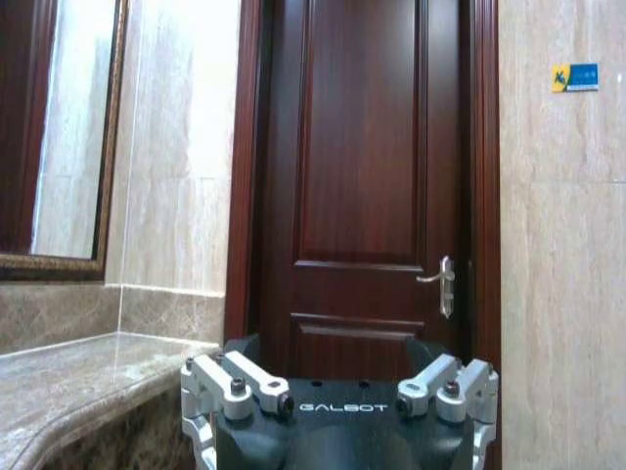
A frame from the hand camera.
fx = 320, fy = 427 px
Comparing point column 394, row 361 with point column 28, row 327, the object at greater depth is point column 394, row 361.
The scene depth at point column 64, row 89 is 1219 millimeters.
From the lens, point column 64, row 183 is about 1176 millimeters away.
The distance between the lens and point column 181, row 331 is 1051 millimeters.
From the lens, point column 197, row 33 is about 1179 millimeters away.
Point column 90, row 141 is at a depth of 1182 millimeters.
